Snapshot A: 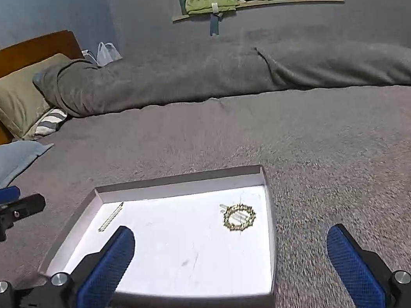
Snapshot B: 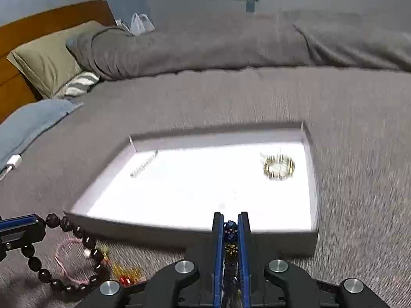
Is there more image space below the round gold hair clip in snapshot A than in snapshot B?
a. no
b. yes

a.

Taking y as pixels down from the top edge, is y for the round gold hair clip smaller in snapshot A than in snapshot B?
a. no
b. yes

a.

